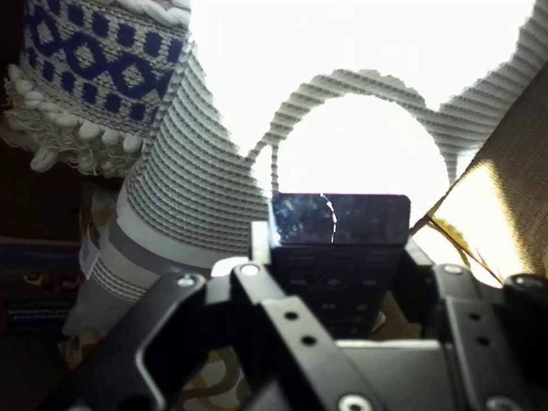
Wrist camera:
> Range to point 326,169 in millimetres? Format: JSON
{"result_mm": 303}
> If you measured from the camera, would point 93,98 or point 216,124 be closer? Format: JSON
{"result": "point 216,124"}
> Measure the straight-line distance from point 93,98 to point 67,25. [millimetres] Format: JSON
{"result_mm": 64}
